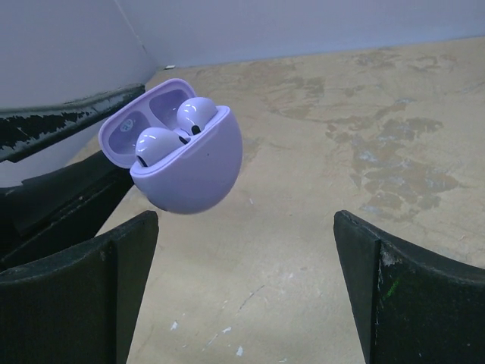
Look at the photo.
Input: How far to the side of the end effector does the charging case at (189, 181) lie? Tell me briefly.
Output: Just about 2.0 cm to the left.
